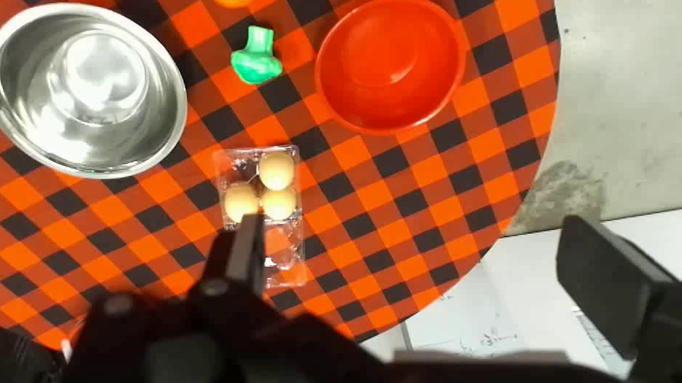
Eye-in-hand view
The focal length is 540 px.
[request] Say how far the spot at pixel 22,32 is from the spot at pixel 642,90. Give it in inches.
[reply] 58.4 in
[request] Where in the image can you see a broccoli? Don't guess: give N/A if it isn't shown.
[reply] 257,55
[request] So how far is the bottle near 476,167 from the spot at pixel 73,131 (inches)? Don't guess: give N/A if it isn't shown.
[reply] N/A
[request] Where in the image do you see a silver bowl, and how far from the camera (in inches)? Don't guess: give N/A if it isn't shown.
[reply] 85,92, 22.7 in
